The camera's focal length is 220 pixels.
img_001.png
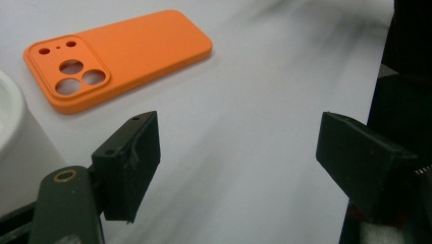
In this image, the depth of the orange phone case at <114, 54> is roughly 7.6 in.
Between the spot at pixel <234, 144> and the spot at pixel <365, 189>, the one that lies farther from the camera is the spot at pixel <234, 144>.
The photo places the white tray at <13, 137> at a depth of 2.3 in.
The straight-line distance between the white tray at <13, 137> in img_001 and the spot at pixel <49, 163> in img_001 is 0.7 in.
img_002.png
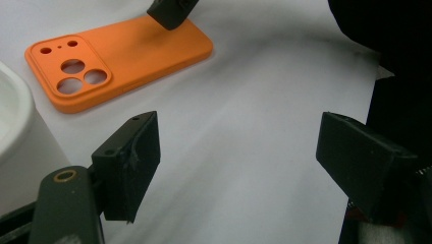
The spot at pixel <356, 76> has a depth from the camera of 10.6 in.
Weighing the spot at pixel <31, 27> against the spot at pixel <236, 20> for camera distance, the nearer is the spot at pixel <31, 27>.
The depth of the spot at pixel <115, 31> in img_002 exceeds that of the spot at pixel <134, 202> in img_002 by 5.3 in.
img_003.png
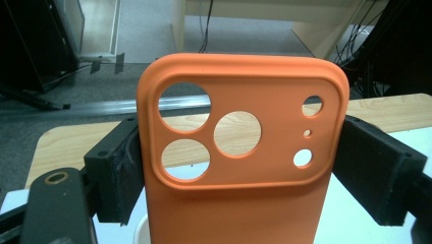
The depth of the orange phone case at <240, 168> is 3.3 in.
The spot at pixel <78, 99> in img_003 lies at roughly 46.4 in from the camera.
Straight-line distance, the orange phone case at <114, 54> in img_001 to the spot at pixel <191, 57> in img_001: 2.7 in.
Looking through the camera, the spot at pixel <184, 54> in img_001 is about 8.3 in away.
